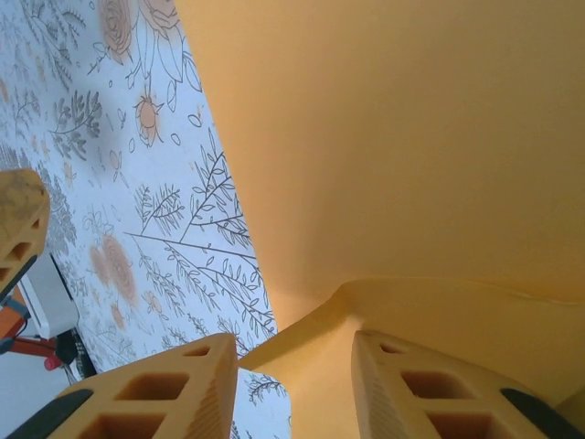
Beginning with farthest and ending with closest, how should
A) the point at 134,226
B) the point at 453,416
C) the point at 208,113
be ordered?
1. the point at 134,226
2. the point at 208,113
3. the point at 453,416

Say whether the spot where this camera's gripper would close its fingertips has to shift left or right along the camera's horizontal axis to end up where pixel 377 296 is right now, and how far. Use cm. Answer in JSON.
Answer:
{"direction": "right", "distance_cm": 1.9}

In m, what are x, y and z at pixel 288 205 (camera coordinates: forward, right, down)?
(0.097, -0.001, -0.004)

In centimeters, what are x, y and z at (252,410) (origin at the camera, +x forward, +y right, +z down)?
(14.8, -1.7, 7.9)

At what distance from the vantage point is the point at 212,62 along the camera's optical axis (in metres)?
0.10

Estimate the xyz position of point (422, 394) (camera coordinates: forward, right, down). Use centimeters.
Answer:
(7.3, 2.7, 3.6)

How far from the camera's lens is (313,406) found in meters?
0.11

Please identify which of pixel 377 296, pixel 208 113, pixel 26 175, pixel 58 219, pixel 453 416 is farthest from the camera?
pixel 58 219

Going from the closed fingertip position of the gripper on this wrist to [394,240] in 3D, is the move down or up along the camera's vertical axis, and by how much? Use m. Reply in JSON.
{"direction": "up", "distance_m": 0.030}

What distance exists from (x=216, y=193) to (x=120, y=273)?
0.449ft

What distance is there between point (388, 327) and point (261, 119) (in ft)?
0.20

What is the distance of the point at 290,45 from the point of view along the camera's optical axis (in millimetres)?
81

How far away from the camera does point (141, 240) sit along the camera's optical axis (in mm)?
181

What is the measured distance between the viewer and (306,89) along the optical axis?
0.268ft

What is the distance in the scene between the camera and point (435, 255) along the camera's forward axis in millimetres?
70

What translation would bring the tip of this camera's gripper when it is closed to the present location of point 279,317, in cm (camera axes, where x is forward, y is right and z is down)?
(2.1, -0.5, -0.3)

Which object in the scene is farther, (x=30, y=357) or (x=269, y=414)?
(x=30, y=357)

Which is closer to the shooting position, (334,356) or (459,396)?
(459,396)

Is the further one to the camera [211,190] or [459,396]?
[211,190]

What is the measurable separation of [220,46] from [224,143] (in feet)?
0.09

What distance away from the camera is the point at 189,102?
0.12 meters

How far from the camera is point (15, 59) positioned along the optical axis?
25.2 centimetres

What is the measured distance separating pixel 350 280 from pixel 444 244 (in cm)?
2.7

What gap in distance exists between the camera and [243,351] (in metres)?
0.14

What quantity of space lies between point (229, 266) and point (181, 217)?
32mm

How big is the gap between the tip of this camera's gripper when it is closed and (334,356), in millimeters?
11
